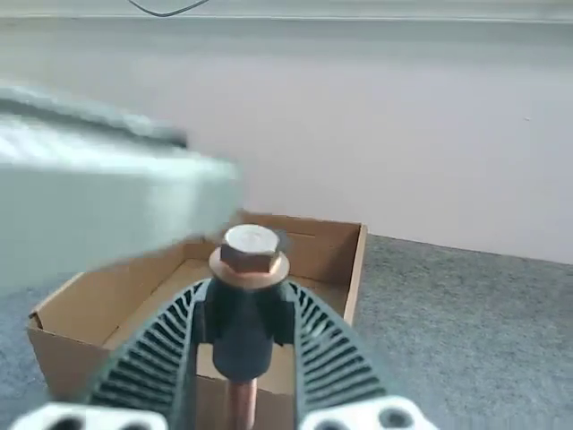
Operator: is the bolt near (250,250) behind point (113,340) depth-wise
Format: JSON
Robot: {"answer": false}
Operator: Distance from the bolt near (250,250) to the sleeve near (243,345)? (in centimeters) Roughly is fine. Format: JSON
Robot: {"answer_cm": 3}
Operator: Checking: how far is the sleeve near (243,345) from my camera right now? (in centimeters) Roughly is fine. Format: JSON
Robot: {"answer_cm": 12}
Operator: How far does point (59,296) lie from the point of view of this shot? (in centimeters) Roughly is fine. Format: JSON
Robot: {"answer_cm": 25}
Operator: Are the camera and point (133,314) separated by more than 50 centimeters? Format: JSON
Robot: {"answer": false}
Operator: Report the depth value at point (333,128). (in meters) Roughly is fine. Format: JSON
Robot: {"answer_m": 0.44}
